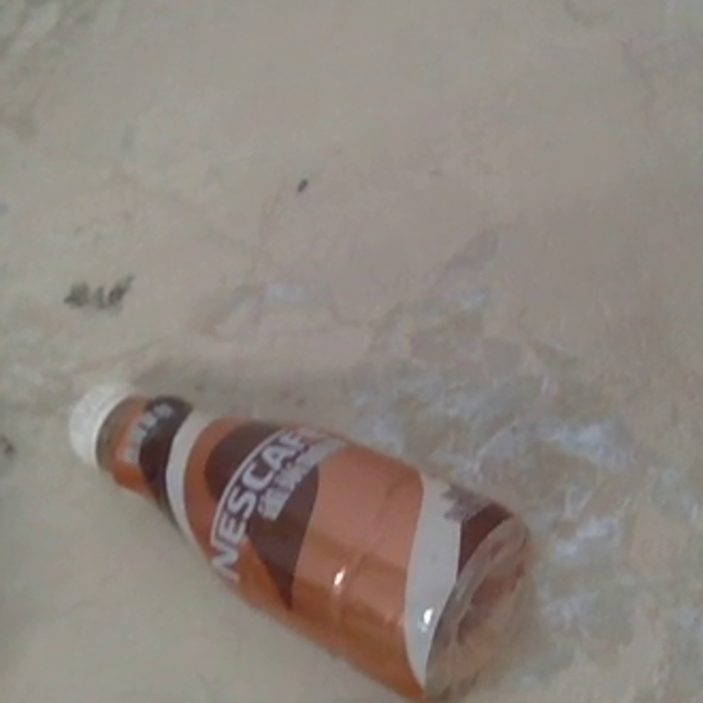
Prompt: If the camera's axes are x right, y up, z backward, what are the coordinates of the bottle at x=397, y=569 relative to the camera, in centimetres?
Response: (0.4, -5.2, -21.1)

